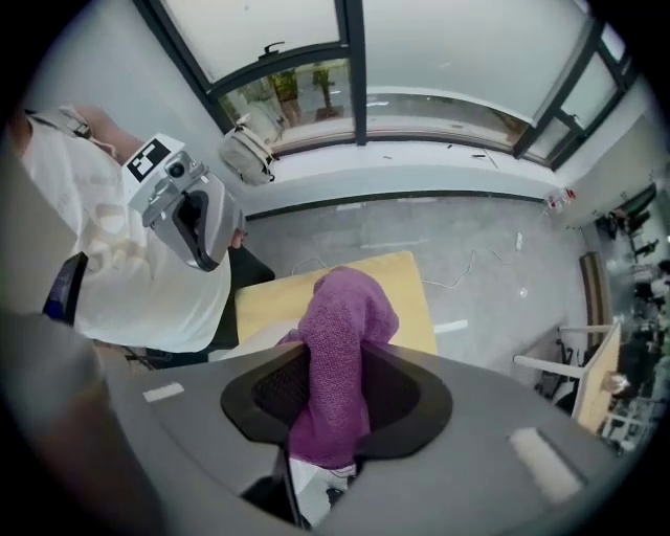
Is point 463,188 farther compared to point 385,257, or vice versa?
point 463,188

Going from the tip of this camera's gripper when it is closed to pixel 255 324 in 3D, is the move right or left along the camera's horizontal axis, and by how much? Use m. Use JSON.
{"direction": "left", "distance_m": 0.263}

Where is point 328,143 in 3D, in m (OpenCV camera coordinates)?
(-0.075, -0.943, 1.061)

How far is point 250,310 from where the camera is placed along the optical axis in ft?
1.595

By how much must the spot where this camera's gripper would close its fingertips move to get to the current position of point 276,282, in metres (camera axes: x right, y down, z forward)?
(-0.191, 0.005, 0.387)

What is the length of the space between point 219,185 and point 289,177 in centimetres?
108.0

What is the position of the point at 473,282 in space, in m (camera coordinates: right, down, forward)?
(1.109, 0.145, 1.055)

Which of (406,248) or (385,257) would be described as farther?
(406,248)

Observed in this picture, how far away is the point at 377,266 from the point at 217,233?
404 mm

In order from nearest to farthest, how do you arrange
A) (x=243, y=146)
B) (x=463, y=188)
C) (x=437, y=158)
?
(x=243, y=146) < (x=437, y=158) < (x=463, y=188)

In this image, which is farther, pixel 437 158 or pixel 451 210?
pixel 451 210

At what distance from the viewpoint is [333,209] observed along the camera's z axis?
1.374 metres

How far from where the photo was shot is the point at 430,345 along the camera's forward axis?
0.381 metres

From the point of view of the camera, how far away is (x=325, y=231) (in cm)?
133.3

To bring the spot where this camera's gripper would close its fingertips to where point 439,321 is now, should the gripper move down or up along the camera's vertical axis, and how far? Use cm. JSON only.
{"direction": "down", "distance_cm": 37.8}

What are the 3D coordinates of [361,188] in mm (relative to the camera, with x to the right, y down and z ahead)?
(192, -606, 1192)

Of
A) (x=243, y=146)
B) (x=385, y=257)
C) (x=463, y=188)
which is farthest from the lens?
(x=463, y=188)

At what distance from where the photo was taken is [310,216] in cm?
139.1

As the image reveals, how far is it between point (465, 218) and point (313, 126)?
5.020ft

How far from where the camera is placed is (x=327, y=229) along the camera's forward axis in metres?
1.334

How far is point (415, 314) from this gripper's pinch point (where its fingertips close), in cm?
38.6

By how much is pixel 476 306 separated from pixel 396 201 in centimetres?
112.0

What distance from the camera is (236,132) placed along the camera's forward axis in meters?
0.697

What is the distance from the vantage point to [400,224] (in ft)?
4.131

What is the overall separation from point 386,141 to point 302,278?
1.253 metres

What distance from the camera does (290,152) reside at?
3.581ft

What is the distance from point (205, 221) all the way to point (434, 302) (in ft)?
4.336
